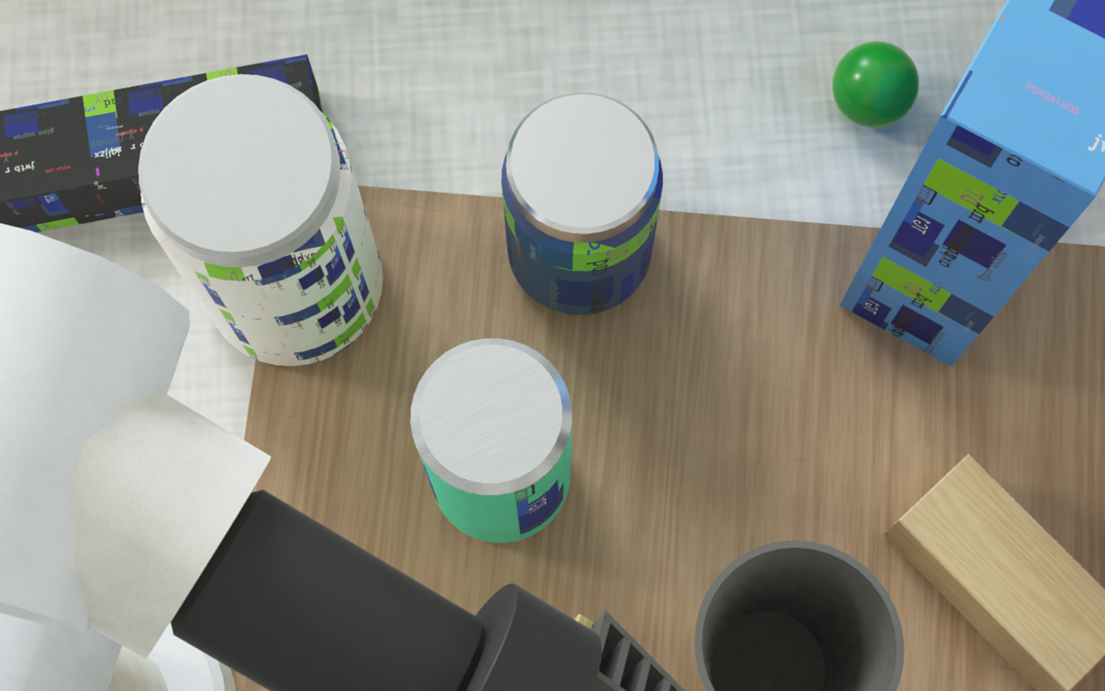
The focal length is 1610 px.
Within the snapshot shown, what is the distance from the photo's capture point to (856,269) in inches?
31.52

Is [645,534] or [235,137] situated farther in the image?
[645,534]

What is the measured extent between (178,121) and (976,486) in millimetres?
386

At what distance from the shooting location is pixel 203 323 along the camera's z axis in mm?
794

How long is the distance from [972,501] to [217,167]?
364 millimetres

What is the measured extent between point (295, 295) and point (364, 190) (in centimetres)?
13.7

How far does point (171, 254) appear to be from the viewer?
0.663 meters

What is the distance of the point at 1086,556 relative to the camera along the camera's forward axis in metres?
0.759

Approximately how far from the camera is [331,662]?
1.443 ft

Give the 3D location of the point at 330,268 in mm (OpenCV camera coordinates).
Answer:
(-95, -33, 689)

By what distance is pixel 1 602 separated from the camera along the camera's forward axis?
1.336 ft

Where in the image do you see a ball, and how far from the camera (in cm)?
[875, 84], 78.5 cm

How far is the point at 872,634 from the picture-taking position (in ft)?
2.203

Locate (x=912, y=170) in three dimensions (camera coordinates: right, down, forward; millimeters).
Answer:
(141, -68, 631)

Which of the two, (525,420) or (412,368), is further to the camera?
(412,368)

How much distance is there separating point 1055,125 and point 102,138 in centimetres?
44.3

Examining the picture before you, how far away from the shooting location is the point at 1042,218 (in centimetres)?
60.8

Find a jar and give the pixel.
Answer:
(262, 218)

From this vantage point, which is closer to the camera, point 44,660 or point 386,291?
point 44,660
